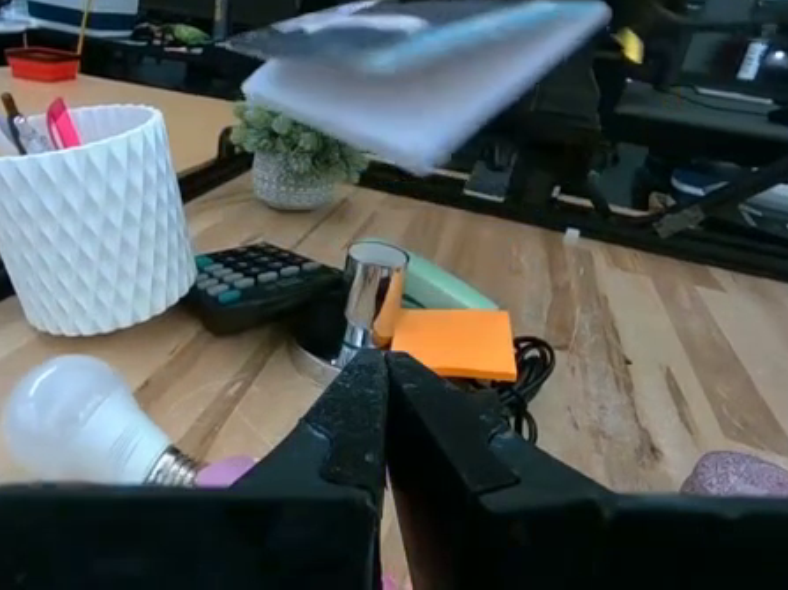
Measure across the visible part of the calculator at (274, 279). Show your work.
Actual span ≈ 11.1 cm
Endpoints: (185, 302), (329, 266)
Apparent span = √((329 - 185)² + (302 - 266)²) = 148 px
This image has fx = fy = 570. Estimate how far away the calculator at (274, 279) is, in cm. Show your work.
Distance = focal length × actual span / apparent span = 570 × 11.1 / 148 = 42.8 cm
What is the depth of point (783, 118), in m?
0.930
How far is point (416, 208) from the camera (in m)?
0.700
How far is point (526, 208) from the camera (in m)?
0.701
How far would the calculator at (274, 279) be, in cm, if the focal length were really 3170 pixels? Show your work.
Distance = focal length × actual span / apparent span = 3170 × 11.1 / 148 = 237.8 cm
